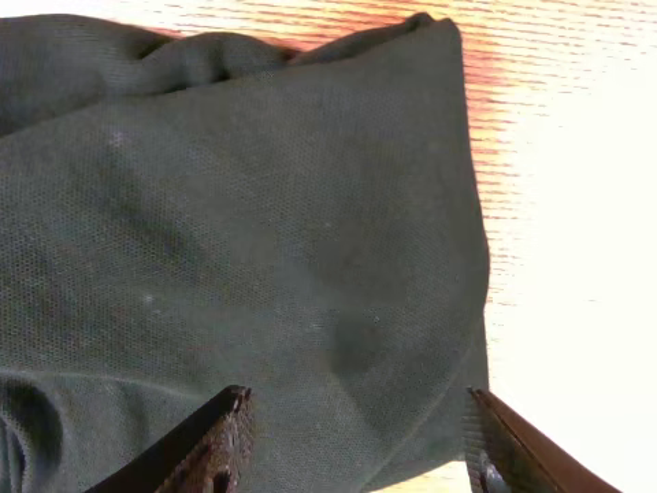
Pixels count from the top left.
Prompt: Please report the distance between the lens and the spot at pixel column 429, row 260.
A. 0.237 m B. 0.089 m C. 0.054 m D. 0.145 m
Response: D.

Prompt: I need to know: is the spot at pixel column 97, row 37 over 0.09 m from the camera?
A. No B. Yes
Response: B.

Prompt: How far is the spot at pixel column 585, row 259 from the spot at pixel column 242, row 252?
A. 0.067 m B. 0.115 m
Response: B.

